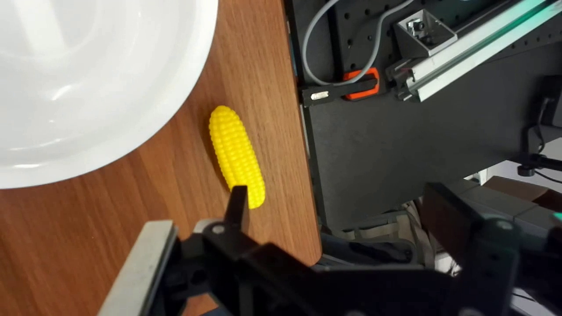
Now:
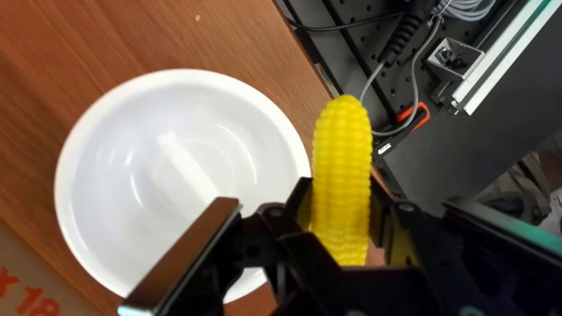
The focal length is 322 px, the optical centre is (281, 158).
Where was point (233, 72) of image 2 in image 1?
out of view
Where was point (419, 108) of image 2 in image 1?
[370, 74]
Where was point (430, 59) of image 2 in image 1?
[401, 23]
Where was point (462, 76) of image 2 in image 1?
[428, 51]
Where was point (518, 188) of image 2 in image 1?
[412, 238]
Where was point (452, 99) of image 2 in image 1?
[410, 75]
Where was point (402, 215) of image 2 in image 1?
on the gripper
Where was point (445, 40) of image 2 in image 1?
[421, 12]
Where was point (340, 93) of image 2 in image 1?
[291, 12]
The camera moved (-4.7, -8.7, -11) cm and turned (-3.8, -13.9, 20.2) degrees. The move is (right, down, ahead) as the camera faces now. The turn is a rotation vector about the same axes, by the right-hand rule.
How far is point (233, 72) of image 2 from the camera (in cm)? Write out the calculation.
Same point in image 1: out of view, so can't triangulate
Estimated depth: about 32.9 cm
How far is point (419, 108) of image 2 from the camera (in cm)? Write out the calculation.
Same point in image 1: (370, 74)
Lens distortion: small
With the camera's turn undone = (370, 74) rotated by (3.8, 13.9, -20.2) degrees = (419, -1)
Disparity in y = -1 - 108 = -109 px
Pixels from centre = -1 - 158 = -159 px
Depth = (focal length * move down - pixels from centre * move ahead) / disparity = (322 * (-8.7) - (-159) * (-11)) / (-109) = (-2801.4 - 1749) / (-109) = -4550.4 / (-109) = 41.7 cm
